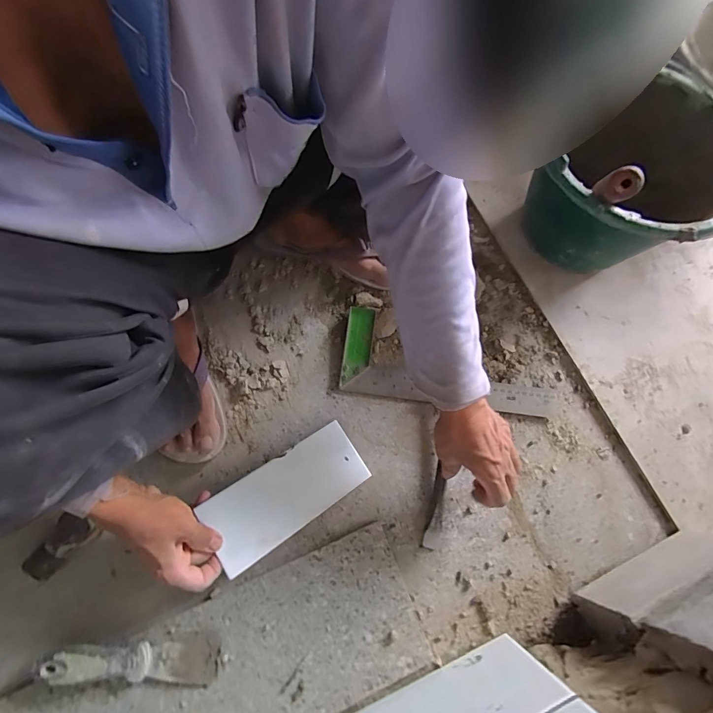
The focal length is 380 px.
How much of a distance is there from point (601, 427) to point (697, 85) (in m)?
0.457

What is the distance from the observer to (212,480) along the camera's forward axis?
48.0 centimetres

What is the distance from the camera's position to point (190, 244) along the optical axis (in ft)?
0.870

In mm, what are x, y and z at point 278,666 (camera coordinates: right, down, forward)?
(-84, 336, 408)

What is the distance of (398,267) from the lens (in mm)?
351

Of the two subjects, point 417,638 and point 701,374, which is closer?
point 417,638

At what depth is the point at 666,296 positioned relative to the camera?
0.587 meters

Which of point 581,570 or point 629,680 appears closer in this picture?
point 629,680

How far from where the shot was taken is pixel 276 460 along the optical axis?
47.1 cm

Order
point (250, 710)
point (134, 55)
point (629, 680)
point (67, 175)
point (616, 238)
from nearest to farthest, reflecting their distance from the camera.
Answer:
point (134, 55) → point (67, 175) → point (629, 680) → point (250, 710) → point (616, 238)

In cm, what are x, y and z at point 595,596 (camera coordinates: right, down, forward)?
(26.0, 26.1, 41.0)

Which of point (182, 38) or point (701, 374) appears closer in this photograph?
point (182, 38)

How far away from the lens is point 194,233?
0.858 ft

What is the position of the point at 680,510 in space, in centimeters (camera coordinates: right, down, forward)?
(41.2, 19.6, 47.9)

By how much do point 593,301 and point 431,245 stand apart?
394 millimetres

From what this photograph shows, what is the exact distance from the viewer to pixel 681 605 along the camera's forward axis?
1.103ft

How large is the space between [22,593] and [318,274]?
0.532m

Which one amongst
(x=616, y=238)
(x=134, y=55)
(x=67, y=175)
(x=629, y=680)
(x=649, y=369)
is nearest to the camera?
(x=134, y=55)

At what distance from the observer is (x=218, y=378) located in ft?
1.732

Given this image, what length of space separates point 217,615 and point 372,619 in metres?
0.173

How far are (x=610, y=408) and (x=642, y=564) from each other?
0.623 ft

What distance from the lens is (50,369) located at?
0.538ft

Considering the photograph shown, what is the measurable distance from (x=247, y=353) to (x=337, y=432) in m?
0.175
